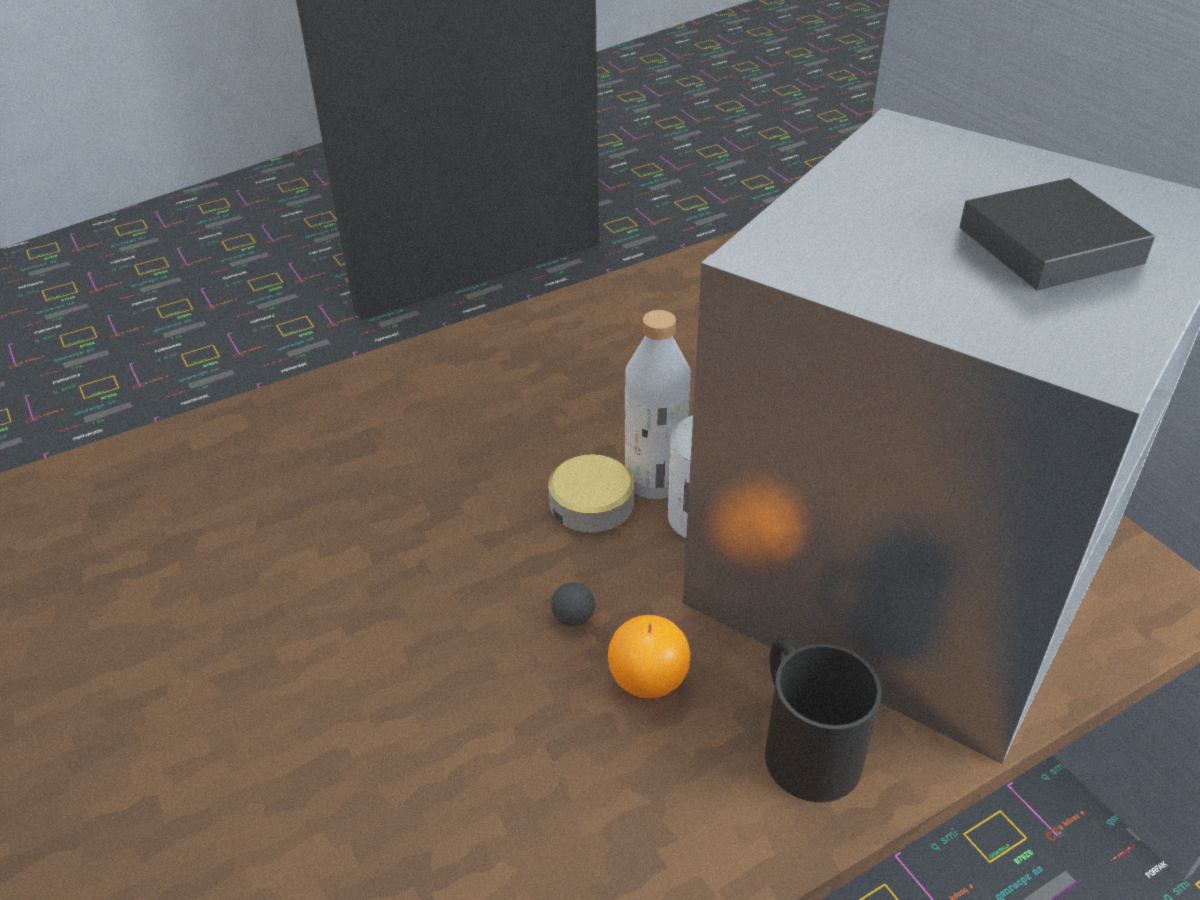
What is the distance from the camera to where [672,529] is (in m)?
1.11

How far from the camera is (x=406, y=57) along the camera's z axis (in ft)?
7.50

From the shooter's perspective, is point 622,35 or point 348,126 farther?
point 622,35

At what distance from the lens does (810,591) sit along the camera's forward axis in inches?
36.35

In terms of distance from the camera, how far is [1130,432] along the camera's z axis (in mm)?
674

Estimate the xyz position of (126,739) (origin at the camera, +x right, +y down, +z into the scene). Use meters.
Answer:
(-0.393, 0.240, 0.932)

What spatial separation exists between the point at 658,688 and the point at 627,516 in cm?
23.0

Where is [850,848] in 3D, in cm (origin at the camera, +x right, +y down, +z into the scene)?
(19.0, 30.2, 85.1)

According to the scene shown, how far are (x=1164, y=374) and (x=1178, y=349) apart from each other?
0.03 meters

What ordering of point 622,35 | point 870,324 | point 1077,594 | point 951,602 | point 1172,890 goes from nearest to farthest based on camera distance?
1. point 870,324
2. point 951,602
3. point 1077,594
4. point 1172,890
5. point 622,35

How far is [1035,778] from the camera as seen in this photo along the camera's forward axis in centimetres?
167.3

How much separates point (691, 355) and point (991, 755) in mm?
589

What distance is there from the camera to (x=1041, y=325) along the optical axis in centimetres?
73.4

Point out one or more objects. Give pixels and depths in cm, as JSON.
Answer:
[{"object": "bottle", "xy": [654, 404], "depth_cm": 106.1}, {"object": "box", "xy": [1055, 233], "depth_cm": 77.6}]

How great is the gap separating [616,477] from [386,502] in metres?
0.24

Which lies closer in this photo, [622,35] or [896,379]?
[896,379]

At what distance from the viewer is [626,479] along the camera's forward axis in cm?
111.2

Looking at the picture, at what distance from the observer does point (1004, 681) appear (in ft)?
2.79
